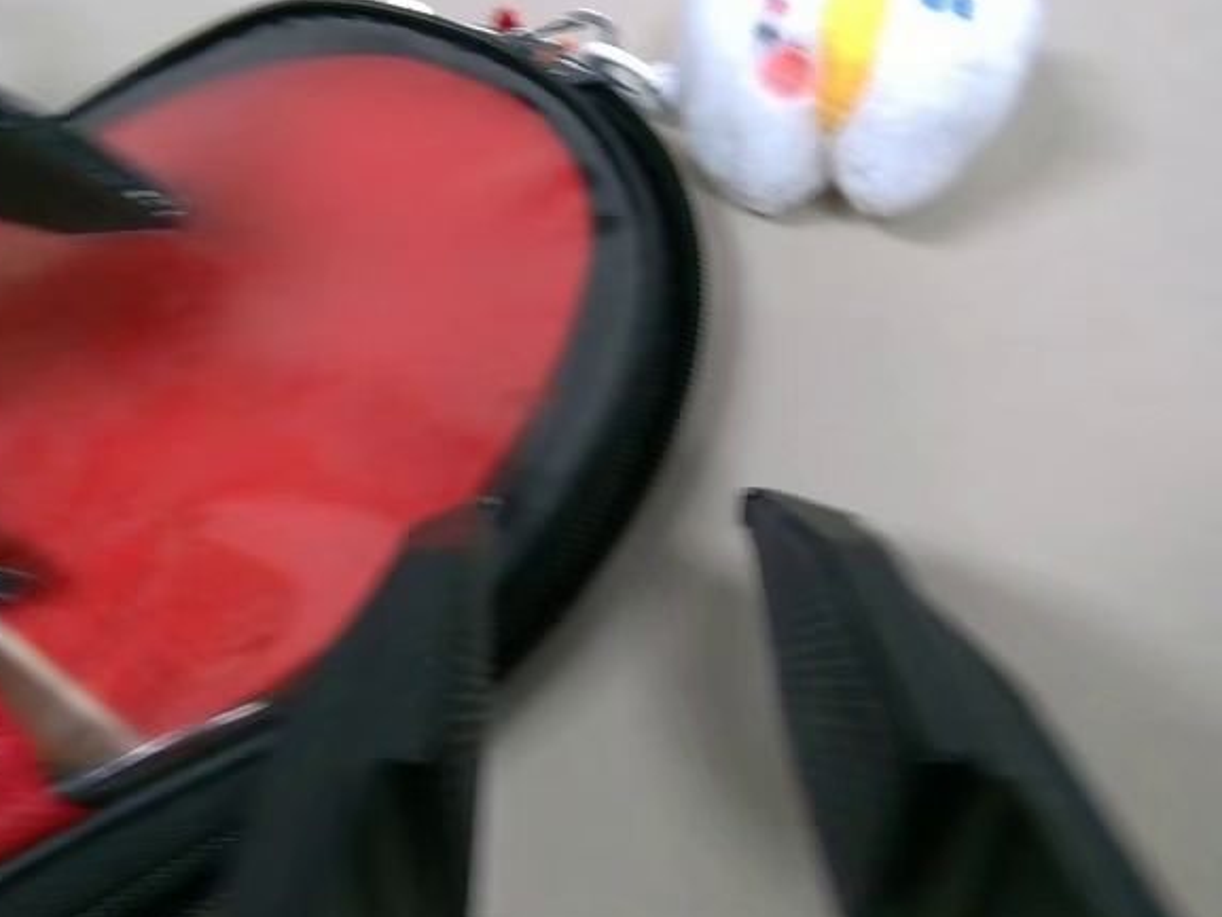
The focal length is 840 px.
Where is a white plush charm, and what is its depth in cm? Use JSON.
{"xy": [856, 70], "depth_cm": 13.9}
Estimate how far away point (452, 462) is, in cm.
12.7
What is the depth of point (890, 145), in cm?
14.5
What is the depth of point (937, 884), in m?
0.066
